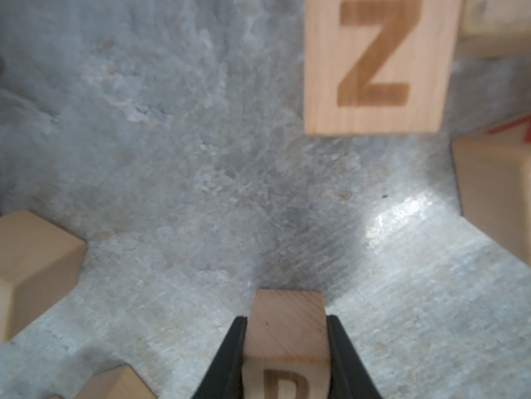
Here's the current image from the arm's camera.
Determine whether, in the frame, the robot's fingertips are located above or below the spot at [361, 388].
The robot's fingertips appear above the spot at [361, 388] in the frame.
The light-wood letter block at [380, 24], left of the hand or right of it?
That's right.
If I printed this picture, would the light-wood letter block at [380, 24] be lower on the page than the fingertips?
No.
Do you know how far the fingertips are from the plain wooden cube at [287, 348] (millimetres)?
The fingertips are 17 mm from the plain wooden cube at [287, 348].
